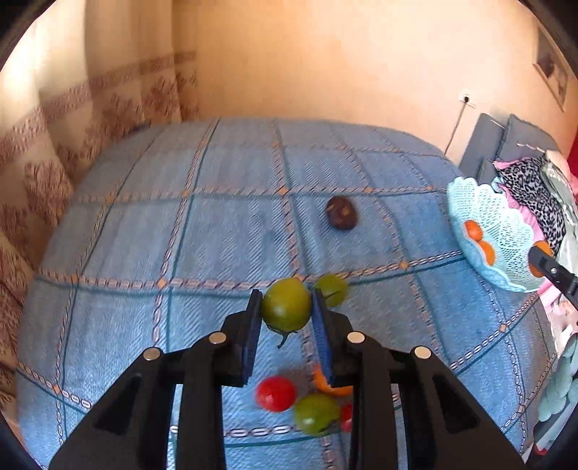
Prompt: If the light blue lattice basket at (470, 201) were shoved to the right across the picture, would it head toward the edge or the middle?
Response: the edge

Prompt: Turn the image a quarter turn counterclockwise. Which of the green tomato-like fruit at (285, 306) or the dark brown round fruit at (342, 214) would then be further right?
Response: the green tomato-like fruit

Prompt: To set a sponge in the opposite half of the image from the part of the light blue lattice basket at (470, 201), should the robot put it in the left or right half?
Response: left

